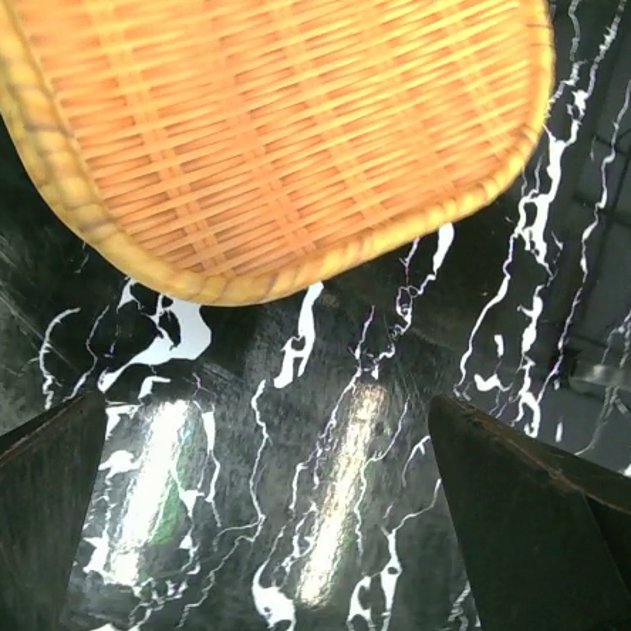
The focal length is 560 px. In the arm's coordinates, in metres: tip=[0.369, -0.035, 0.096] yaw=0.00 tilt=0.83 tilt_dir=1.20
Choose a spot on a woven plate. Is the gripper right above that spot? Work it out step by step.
Woven plate: pixel (242, 145)
Spot straight below the gripper: (196, 360)
Error right in the picture ≈ 0.010 m
Error up in the picture ≈ 0.082 m
Picture right, in the arm's axes = (cos(yaw), sin(yaw)) = (cos(0.00), sin(0.00)) = (1.000, 0.000)
Picture up, in the arm's axes = (-sin(yaw), cos(yaw)) = (0.000, 1.000)
Move = error right × picture right + error up × picture up = 0.010 × (1.000, 0.000) + 0.082 × (0.000, 1.000) = (0.010, 0.082) m
Goal = tip + move = (0.369, -0.035) + (0.010, 0.082) = (0.379, 0.047) m
Distance to move = √(0.010² + 0.082²) = 0.083 m
Lined up (within 0.02 m)? 0.083 ≥ 0.02, so no
